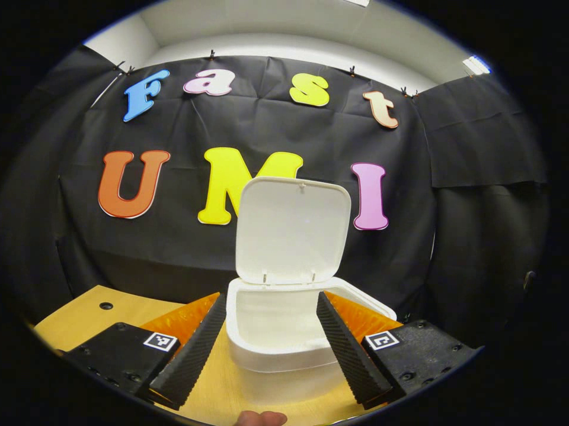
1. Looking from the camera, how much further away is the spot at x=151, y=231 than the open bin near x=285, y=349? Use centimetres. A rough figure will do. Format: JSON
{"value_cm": 38}
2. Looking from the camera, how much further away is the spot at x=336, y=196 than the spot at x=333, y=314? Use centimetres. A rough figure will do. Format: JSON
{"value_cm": 18}
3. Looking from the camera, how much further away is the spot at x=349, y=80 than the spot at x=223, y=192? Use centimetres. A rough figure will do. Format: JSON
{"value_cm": 14}
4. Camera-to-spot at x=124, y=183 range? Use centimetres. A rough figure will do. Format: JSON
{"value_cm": 48}
